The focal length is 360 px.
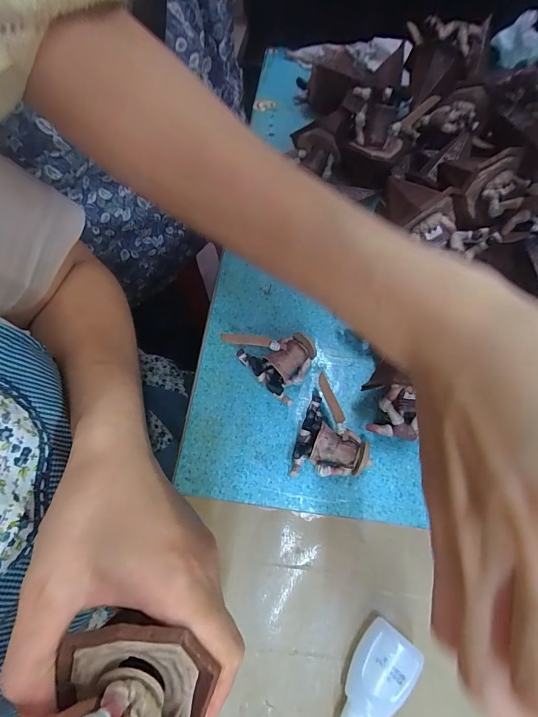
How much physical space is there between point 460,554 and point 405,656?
0.169 metres

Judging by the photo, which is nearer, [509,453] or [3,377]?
[509,453]

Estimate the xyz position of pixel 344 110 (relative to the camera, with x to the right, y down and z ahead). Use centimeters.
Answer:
(8.3, -27.1, 39.1)

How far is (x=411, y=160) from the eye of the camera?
380mm

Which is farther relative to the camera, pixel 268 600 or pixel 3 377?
pixel 268 600

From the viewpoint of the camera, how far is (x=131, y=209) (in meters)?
0.401

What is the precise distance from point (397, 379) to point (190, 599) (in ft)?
0.605

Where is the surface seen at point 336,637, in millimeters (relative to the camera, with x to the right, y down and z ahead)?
(47, 192, 245)

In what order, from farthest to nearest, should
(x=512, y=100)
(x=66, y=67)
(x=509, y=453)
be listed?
(x=512, y=100)
(x=66, y=67)
(x=509, y=453)

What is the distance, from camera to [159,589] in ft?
0.483

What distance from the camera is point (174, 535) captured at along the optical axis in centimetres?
16.3

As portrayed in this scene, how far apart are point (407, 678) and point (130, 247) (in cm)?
49.6

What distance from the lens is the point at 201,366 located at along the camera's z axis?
0.323 metres

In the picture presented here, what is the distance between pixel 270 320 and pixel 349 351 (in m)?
0.080

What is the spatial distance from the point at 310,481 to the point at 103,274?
0.821 ft

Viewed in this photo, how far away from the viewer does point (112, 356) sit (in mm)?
245

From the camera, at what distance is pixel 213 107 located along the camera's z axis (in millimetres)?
144

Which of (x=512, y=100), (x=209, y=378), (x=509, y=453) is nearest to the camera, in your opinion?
(x=509, y=453)

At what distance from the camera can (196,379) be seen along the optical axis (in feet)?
1.044

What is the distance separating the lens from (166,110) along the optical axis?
0.142m

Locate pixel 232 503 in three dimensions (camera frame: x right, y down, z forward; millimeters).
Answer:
(-28, 112, 275)

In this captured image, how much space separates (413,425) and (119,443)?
21.1 cm

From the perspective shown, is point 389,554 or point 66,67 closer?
point 66,67
